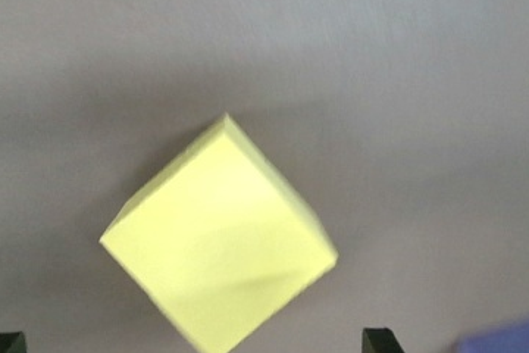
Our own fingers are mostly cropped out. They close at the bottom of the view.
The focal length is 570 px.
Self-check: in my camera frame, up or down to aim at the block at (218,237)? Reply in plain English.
For the fingers to point right at the block at (218,237), the wrist-cam view says move up.
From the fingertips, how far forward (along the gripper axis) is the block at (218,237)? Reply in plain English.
Along where the gripper points, the separation between its tips and the block at (218,237) is 1.6 in.
